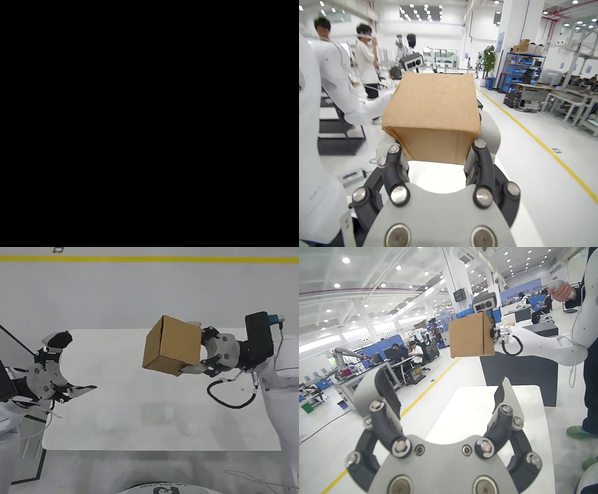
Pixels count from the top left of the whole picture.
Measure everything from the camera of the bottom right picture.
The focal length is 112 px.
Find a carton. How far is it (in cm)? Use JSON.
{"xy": [470, 336], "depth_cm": 21.8}
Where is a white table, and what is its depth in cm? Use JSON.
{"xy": [485, 410], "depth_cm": 68.8}
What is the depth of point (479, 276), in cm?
595.5
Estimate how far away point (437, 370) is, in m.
3.515
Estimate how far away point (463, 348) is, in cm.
23.1
